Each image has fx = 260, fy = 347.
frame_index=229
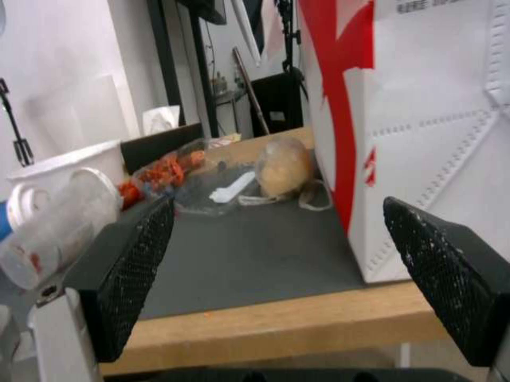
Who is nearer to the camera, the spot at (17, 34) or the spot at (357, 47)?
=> the spot at (357, 47)
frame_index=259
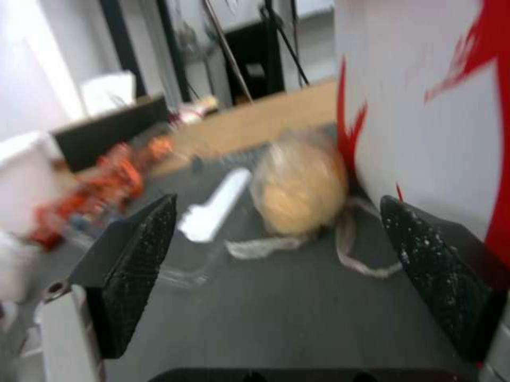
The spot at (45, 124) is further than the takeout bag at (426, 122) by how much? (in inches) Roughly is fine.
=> about 20 inches
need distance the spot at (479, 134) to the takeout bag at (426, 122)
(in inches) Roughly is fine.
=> about 1 inch
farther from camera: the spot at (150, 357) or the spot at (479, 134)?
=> the spot at (150, 357)
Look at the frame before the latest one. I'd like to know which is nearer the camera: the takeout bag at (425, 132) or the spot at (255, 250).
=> the takeout bag at (425, 132)
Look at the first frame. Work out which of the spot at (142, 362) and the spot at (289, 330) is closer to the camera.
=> the spot at (289, 330)
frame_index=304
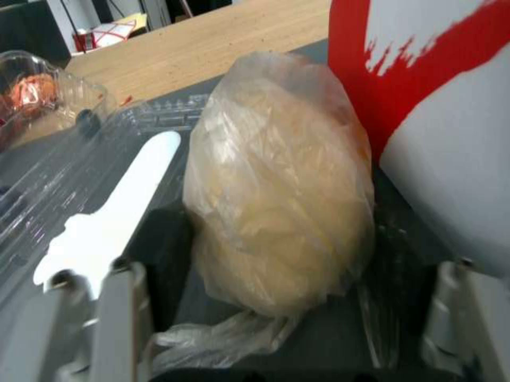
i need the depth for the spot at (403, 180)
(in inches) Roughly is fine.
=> about 4 inches
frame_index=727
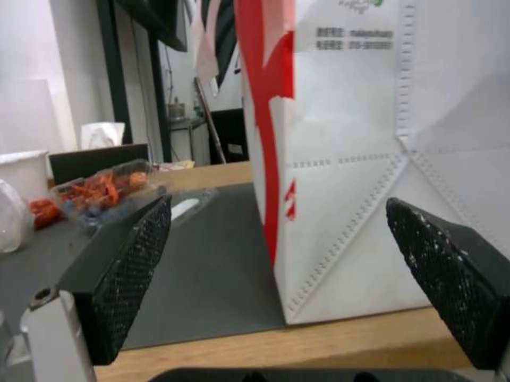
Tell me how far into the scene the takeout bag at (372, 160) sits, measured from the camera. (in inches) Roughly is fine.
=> about 7 inches
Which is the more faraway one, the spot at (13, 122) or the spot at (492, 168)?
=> the spot at (13, 122)
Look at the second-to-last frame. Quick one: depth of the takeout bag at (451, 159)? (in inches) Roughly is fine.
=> about 3 inches
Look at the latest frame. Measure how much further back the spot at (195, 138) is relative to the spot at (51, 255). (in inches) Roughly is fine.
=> about 70 inches
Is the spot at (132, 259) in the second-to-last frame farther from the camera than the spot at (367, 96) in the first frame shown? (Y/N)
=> N
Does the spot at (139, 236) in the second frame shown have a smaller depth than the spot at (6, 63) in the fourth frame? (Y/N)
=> Y
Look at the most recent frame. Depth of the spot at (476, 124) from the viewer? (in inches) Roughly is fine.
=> about 7 inches
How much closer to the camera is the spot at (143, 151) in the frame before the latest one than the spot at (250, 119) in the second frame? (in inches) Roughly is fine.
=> 14 inches
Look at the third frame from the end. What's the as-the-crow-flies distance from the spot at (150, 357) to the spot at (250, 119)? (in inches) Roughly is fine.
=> about 17 inches
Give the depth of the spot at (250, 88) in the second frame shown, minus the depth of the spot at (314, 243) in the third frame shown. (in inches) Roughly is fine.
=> 96 inches
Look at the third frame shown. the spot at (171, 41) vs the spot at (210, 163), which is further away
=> the spot at (171, 41)
